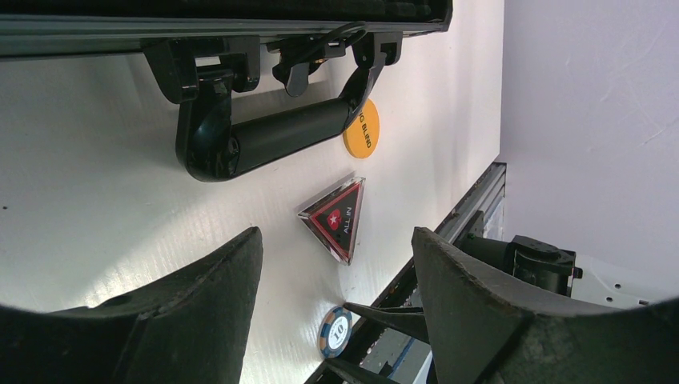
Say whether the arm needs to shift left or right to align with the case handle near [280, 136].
left
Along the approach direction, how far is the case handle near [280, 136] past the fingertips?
5.4 cm
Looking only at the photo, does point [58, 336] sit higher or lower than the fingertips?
lower
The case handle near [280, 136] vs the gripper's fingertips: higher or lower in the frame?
higher
